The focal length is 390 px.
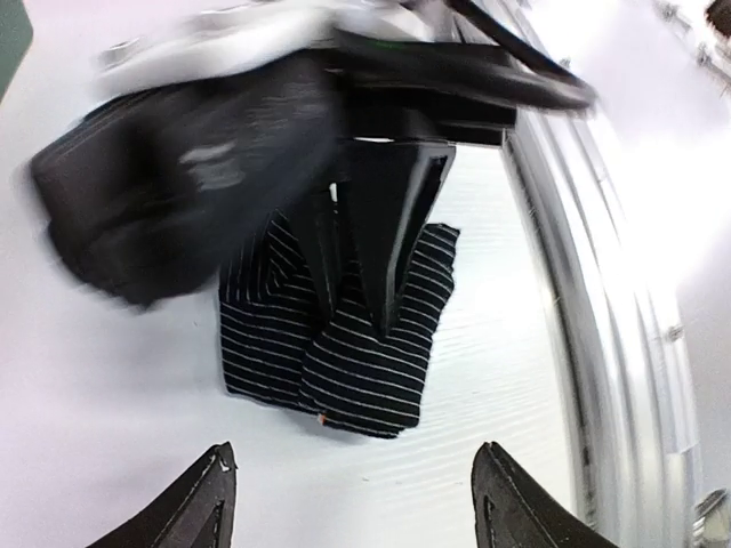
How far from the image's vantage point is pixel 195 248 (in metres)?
0.053

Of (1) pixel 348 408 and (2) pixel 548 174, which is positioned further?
(2) pixel 548 174

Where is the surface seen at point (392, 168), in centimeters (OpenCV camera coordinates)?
(1.0, -2.8, 10.6)

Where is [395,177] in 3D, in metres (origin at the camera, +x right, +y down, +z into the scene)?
(0.012, -0.025, 0.108)

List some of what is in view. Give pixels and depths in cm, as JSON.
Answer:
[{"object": "ribbed silver metal rail", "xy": [594, 344], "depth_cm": 19.9}]

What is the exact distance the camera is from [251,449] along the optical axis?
162 mm

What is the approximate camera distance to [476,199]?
0.729ft

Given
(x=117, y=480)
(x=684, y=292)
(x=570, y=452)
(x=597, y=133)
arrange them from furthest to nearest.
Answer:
(x=597, y=133)
(x=684, y=292)
(x=570, y=452)
(x=117, y=480)

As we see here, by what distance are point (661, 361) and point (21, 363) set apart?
1.254 feet

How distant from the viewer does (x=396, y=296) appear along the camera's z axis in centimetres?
14.7

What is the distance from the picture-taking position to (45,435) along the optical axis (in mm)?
144

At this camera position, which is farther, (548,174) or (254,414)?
(548,174)

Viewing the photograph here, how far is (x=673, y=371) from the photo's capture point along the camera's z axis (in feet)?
0.628

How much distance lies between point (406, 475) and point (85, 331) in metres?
0.176

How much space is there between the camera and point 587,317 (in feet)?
0.671

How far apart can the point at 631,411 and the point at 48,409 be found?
1.069ft

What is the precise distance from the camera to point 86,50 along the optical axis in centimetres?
22.2

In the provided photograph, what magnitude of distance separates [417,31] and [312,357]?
12.1cm
